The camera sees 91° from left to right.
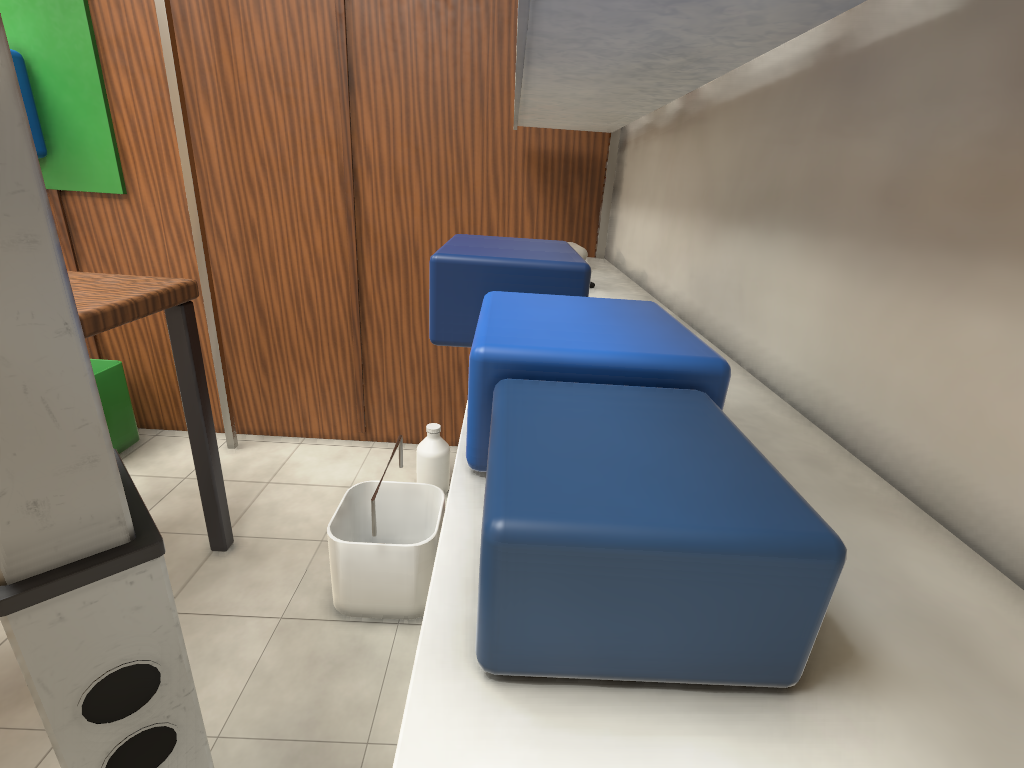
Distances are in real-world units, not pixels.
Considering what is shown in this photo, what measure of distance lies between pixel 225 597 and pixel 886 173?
161.0cm

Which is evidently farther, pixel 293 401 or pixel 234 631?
pixel 293 401

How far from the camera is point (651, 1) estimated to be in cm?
49.7

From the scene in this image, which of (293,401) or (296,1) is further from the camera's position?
(293,401)

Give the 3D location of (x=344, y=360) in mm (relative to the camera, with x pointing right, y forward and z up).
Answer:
(-679, 2037, 95)

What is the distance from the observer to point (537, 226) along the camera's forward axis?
1.846 metres

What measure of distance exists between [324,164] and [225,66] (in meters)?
0.412

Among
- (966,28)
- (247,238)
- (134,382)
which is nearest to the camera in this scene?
(966,28)

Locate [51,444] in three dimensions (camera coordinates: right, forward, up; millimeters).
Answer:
(-348, 379, -46)

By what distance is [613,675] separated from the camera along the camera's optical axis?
0.237m

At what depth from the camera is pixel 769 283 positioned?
2.227 ft

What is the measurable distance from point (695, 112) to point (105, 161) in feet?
6.371

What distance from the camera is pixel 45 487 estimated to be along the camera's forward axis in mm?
385

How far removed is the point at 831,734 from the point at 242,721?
3.963 ft

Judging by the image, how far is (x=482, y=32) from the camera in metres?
1.624

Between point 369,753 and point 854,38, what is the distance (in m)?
1.364

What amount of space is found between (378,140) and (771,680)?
74.36 inches

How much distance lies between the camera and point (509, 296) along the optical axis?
536mm

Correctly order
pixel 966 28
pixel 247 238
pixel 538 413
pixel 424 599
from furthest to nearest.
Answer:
pixel 247 238 → pixel 424 599 → pixel 966 28 → pixel 538 413

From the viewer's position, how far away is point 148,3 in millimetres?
1595

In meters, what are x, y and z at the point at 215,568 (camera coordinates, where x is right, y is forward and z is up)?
(-0.846, 1.434, -0.527)

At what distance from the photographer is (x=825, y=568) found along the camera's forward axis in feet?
0.699
